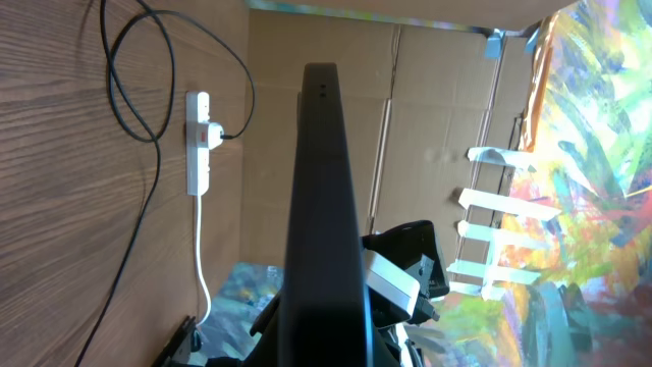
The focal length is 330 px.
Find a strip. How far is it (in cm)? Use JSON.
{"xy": [517, 207], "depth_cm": 107.8}
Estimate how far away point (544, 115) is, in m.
1.006
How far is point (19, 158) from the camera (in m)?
0.305
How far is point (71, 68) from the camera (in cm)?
35.2
